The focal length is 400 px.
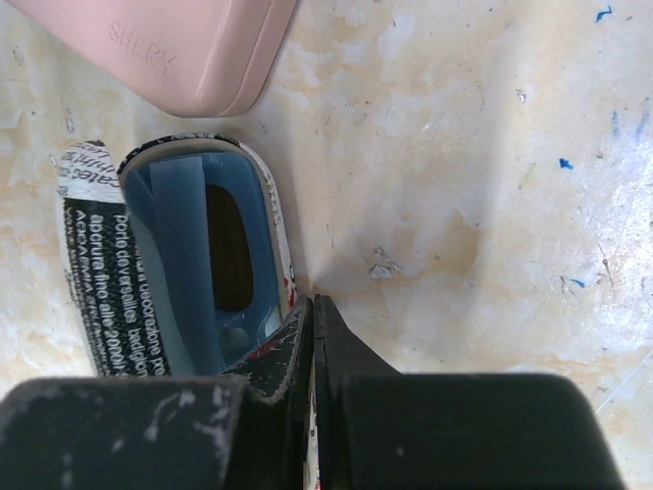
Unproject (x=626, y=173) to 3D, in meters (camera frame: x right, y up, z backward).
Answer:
(0.077, 0.019, -0.102)

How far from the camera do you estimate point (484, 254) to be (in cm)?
12.2

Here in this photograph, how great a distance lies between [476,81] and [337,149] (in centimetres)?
4.6

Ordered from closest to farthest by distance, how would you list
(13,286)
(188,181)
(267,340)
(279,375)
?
(279,375) < (267,340) < (188,181) < (13,286)

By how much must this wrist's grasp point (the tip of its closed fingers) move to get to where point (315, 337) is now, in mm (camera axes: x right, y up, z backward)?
(1, -3, 45)

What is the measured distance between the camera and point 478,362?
0.134 metres

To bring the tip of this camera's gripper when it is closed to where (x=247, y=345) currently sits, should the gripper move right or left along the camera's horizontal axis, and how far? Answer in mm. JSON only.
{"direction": "left", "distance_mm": 24}

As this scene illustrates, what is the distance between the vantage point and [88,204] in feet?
0.380

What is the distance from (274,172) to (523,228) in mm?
84

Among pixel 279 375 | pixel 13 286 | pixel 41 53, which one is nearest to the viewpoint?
pixel 279 375

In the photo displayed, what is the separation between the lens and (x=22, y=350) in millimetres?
261

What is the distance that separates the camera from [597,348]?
117mm

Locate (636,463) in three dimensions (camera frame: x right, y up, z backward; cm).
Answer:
(9.6, -6.7, -12.2)

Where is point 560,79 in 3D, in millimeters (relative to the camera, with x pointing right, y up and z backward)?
(60, 43, -101)

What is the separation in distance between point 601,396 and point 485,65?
0.104m

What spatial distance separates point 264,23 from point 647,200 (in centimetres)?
11.3

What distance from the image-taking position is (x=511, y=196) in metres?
0.114

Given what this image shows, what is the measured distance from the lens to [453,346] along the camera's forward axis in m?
0.136

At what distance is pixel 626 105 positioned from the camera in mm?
98

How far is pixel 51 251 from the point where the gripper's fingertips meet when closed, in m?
0.160

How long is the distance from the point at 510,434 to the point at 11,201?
26.5cm

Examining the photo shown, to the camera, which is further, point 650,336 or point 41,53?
point 41,53

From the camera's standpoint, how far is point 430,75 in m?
0.114

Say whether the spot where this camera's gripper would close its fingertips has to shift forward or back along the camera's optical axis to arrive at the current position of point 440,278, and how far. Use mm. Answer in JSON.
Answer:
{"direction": "back", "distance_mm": 19}

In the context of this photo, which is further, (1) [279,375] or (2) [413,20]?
(2) [413,20]

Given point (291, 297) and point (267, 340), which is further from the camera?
point (291, 297)

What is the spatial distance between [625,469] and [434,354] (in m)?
0.066
